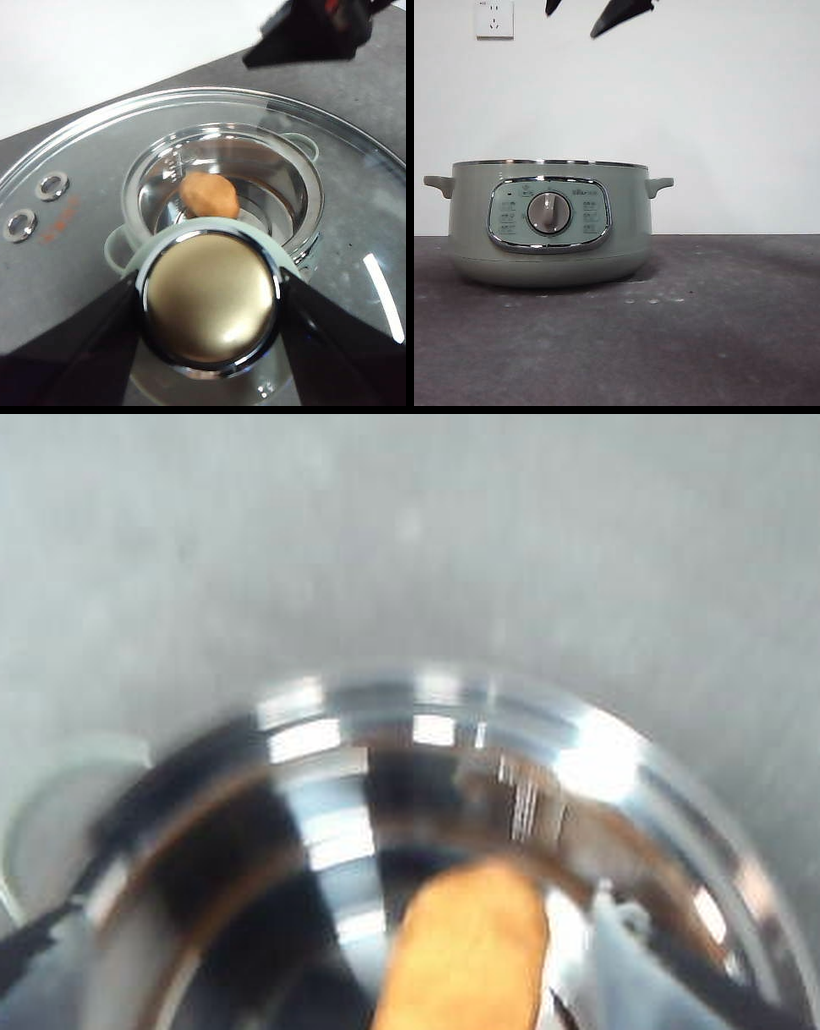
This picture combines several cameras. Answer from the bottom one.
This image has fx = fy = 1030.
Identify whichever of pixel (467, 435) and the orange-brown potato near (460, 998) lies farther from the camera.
Pixel (467, 435) is further away.

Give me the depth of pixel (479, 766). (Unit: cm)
The depth is 32.9 centimeters.

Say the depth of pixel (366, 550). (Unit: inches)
I'd estimate 21.0 inches.

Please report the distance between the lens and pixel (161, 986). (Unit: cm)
Maybe 36.0 centimeters.

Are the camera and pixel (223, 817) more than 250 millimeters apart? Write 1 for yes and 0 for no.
1

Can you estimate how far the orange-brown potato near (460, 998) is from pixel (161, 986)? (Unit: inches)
That's roughly 4.3 inches.

